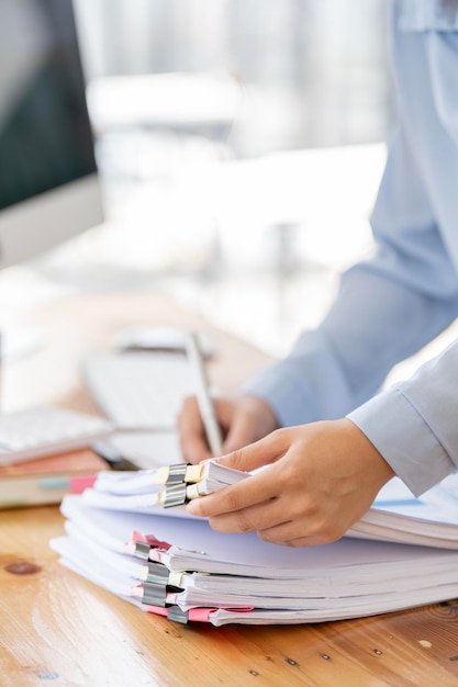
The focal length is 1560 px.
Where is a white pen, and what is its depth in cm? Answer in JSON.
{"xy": [203, 395], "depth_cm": 161.2}
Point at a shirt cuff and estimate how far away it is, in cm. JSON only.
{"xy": [403, 440], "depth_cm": 127.4}
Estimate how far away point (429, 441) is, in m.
1.29
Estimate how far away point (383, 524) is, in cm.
127.4
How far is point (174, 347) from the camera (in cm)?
212.2
